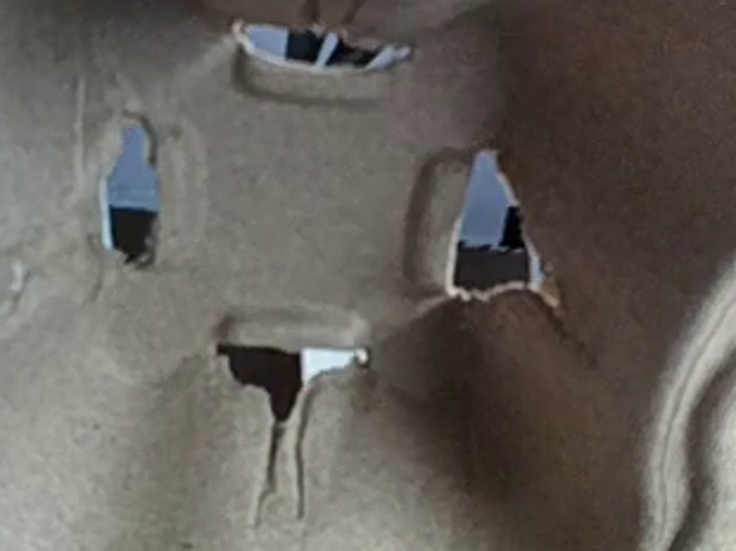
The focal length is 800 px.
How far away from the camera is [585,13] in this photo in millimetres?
74

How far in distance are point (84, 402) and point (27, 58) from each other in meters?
0.046

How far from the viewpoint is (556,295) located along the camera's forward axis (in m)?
0.098

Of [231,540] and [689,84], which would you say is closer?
[689,84]

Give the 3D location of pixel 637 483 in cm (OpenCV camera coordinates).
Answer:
(3.0, 2.3, 8.3)

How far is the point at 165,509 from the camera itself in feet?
0.323

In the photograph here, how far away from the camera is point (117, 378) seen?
0.103m

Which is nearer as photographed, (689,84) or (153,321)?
(689,84)

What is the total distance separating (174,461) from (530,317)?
5.0 cm

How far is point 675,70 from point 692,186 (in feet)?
0.039

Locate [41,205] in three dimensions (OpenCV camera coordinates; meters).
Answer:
(-0.036, -0.008, 0.084)

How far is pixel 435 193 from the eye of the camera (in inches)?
4.01

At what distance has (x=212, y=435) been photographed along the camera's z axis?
10.6cm

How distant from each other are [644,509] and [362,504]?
38 millimetres

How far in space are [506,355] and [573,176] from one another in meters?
0.027

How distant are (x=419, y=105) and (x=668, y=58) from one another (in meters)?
0.033

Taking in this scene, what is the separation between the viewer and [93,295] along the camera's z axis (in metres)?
0.098

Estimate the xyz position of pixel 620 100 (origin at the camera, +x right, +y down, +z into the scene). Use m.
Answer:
(0.027, -0.018, 0.080)

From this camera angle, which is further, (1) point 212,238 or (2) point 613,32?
(1) point 212,238

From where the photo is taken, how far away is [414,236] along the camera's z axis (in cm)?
10.5

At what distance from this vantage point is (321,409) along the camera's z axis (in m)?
0.111
